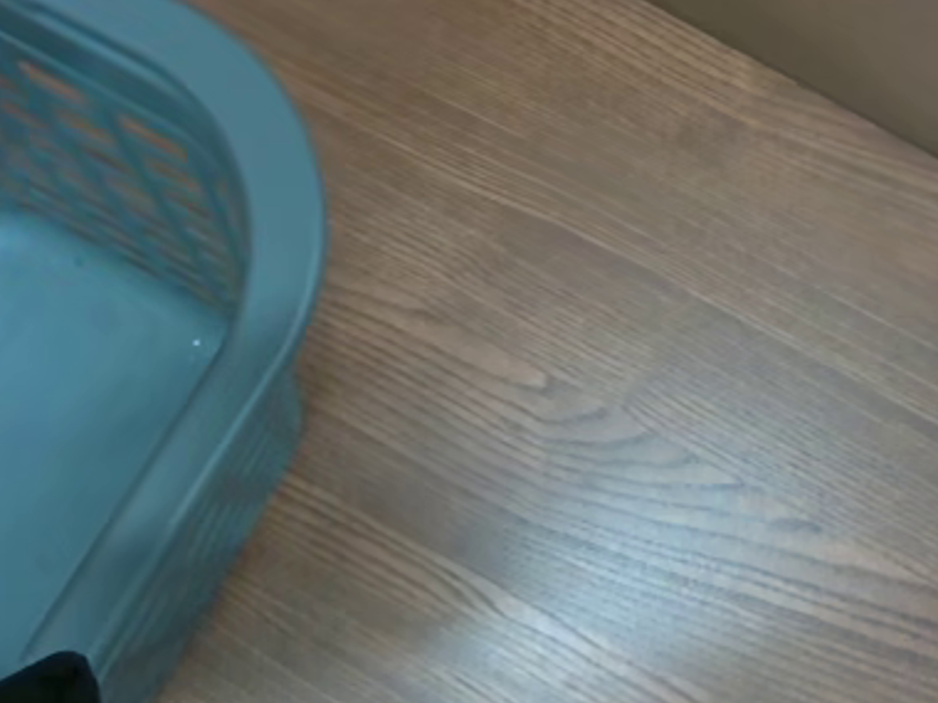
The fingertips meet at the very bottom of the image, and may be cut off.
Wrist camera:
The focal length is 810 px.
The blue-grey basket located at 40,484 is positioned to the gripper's left.
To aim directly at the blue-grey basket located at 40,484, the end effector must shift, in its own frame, down.
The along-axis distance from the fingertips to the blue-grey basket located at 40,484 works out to 0.303 metres.
